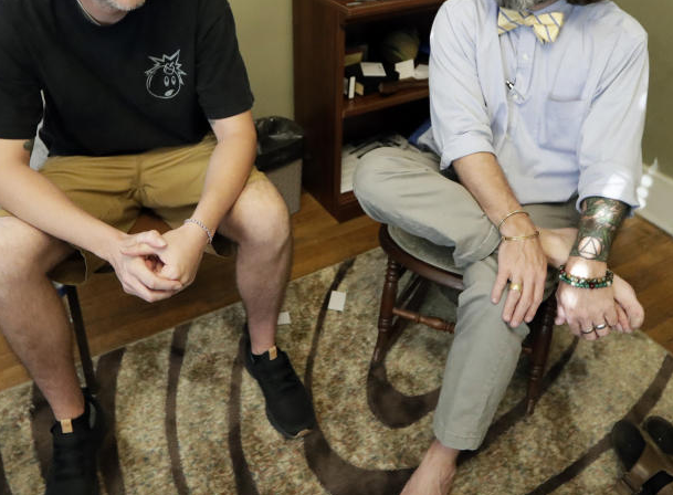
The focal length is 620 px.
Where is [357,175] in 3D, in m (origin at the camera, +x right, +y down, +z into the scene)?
(0.05, -0.18, 1.48)

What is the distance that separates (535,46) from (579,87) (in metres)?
0.14

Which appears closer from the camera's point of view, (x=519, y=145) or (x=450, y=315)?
(x=519, y=145)

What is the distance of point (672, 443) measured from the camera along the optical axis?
4.95 ft

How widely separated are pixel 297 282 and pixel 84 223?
85 centimetres

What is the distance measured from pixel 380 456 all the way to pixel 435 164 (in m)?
0.74

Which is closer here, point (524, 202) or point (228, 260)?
point (524, 202)

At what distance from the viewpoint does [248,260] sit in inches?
57.5

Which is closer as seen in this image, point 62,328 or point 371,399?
point 62,328

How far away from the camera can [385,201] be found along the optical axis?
4.64 feet

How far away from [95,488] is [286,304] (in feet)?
2.36

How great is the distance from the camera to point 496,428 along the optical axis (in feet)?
5.19

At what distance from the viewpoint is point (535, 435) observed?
157 centimetres

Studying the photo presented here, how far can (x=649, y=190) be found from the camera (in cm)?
228

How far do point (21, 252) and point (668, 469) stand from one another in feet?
4.72

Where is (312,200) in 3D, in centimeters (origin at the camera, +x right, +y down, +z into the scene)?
(-9, -18, 238)

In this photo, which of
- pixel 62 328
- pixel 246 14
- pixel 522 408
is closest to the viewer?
pixel 62 328

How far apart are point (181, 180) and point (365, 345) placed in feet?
2.29

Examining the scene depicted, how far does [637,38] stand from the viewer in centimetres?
141

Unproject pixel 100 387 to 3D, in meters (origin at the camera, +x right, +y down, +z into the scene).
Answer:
(-0.62, 0.36, 1.65)

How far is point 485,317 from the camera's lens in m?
1.30

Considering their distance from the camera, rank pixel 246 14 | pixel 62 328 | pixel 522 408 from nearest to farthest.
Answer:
pixel 62 328 < pixel 522 408 < pixel 246 14

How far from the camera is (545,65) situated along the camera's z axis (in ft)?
4.79
